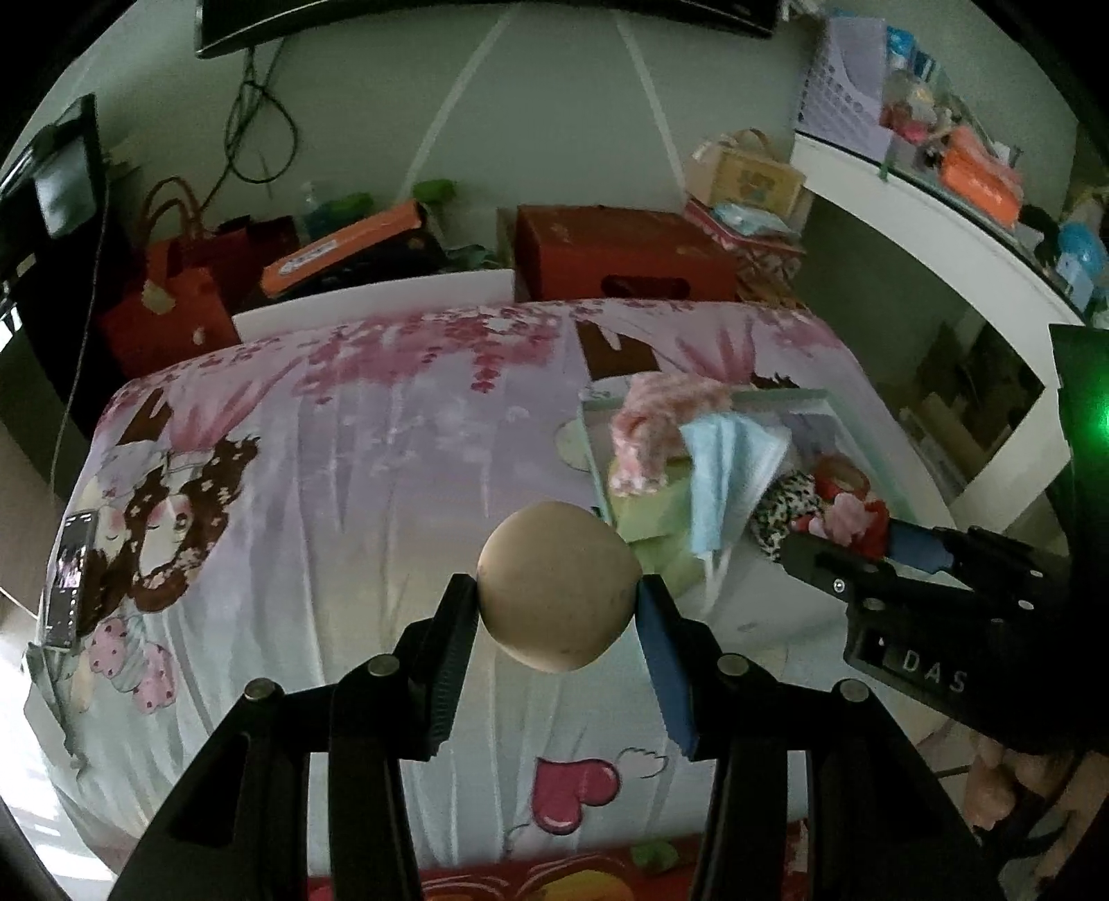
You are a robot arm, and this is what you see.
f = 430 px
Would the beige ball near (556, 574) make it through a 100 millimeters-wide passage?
yes

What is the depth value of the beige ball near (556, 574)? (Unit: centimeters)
11.1 centimeters

